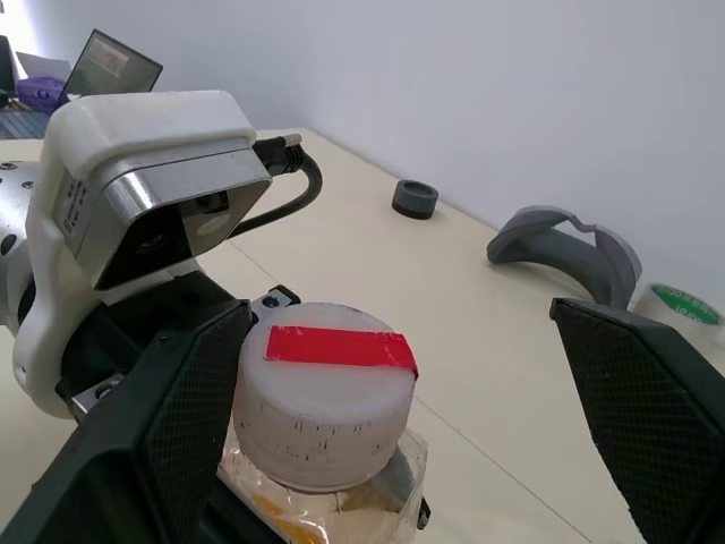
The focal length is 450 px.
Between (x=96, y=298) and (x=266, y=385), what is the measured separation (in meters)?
0.069

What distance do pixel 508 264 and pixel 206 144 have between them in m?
0.532

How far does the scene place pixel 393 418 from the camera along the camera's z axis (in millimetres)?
94

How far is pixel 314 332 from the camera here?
0.105 meters

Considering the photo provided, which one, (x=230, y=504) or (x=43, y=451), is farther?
(x=43, y=451)

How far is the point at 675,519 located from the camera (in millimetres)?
64

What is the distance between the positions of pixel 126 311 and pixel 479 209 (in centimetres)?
62.0

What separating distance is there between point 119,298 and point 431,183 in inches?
25.24

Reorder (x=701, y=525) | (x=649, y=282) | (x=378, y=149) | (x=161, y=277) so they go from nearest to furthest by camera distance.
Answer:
1. (x=701, y=525)
2. (x=161, y=277)
3. (x=649, y=282)
4. (x=378, y=149)

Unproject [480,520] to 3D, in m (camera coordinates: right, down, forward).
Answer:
(0.073, 0.151, 0.272)

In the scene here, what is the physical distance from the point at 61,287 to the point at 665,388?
0.134m

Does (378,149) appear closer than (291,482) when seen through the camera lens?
No

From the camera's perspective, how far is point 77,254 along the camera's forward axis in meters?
0.104

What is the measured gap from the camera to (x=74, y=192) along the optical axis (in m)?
0.093

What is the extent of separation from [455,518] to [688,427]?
0.244 metres

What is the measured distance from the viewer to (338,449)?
9.1 cm

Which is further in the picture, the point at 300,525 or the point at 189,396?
the point at 300,525

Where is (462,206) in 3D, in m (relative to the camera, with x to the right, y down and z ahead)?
(0.161, -0.104, 0.705)

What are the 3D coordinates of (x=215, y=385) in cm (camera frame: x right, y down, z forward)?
(-2.5, 2.0, 7.8)

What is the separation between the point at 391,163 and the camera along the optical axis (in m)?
0.761

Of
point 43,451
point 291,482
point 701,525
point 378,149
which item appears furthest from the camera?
point 378,149

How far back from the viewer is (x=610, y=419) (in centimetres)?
8.0

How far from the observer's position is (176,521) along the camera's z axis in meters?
0.064
